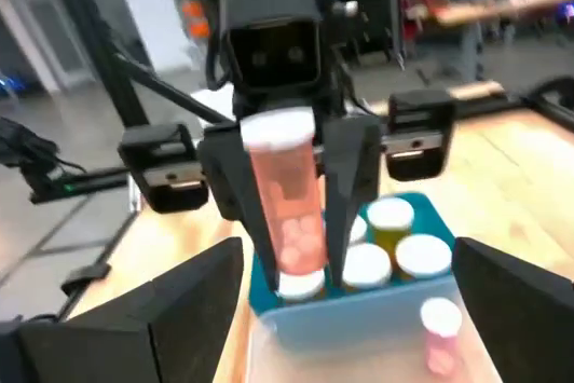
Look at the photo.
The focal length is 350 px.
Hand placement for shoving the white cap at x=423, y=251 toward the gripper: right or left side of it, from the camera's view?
Right.
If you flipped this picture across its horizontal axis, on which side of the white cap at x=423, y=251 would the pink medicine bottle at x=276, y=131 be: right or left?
Left.
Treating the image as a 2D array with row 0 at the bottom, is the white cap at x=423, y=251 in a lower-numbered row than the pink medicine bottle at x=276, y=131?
Yes.
